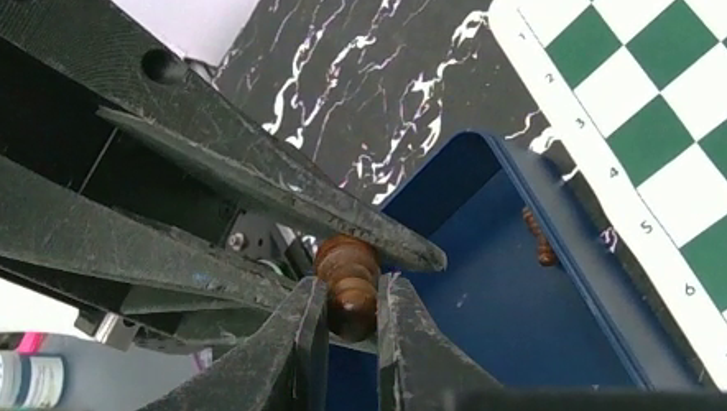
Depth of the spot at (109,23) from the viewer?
0.160 metres.
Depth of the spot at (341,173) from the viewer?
0.539 metres.
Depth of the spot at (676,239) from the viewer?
0.341 metres.
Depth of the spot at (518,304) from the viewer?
0.399 metres.
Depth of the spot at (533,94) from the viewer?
0.421 metres.
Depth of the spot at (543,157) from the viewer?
0.408 metres.
